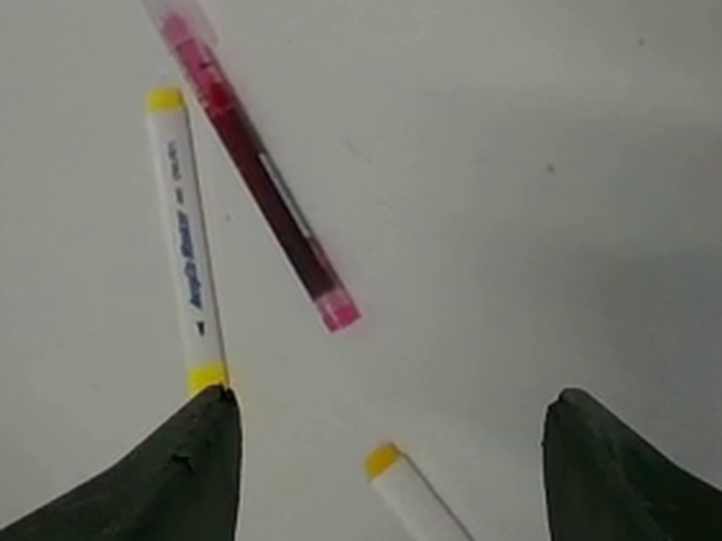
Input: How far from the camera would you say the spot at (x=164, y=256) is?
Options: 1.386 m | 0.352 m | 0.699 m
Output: 0.352 m
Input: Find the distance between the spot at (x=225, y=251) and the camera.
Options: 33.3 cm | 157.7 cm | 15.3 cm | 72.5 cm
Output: 33.3 cm
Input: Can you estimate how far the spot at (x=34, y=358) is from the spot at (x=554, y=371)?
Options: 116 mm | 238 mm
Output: 238 mm
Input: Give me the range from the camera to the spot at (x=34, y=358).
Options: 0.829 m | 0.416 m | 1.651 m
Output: 0.416 m
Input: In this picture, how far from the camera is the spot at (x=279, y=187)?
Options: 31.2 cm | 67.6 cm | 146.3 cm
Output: 31.2 cm
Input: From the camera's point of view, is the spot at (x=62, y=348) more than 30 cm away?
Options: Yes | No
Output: Yes
